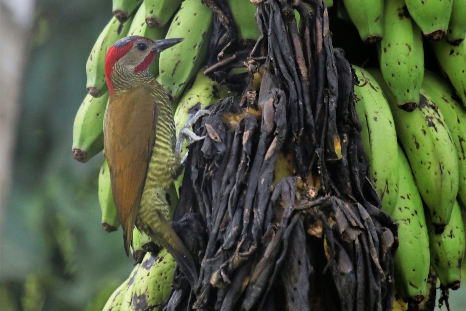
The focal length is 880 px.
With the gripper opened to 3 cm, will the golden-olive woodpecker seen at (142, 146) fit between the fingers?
no

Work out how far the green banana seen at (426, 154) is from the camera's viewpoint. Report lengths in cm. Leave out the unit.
66.2

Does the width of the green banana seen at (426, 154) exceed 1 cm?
yes

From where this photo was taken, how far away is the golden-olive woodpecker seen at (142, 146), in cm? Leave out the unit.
79.7

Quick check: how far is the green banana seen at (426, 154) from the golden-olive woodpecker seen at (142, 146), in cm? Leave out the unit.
26.5

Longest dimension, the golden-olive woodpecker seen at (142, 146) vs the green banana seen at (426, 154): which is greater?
golden-olive woodpecker

